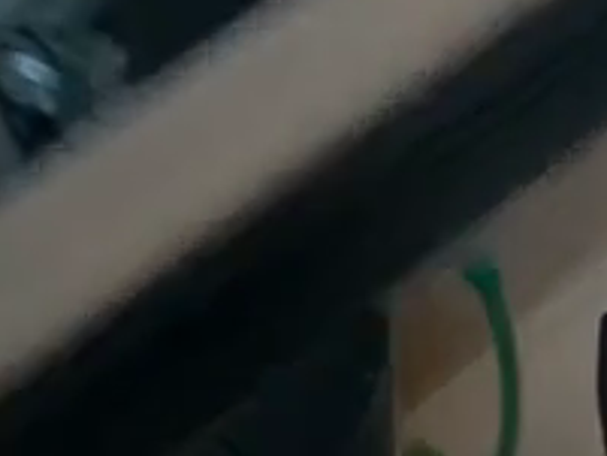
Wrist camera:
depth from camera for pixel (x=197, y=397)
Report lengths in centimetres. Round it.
approximately 13 cm
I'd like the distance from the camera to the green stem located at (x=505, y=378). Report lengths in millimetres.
approximately 139 mm
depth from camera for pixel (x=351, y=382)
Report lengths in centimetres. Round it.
approximately 9 cm
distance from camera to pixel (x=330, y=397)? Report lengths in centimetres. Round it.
approximately 8 cm
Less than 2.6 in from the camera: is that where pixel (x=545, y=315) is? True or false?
false
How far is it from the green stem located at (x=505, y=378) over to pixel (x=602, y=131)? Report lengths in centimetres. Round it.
approximately 4 cm
